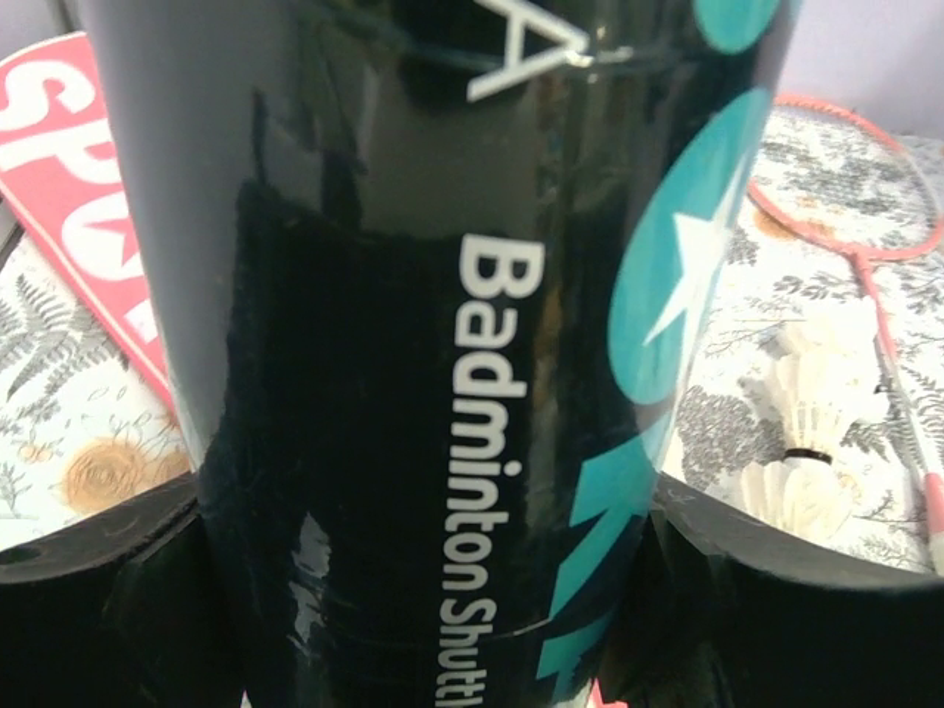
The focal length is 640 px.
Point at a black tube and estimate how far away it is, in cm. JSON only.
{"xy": [419, 188], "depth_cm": 4.9}
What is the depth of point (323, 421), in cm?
6.1
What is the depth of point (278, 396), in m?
0.061
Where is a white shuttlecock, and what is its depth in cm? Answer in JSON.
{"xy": [792, 494], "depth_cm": 37.7}
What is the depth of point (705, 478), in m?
0.402
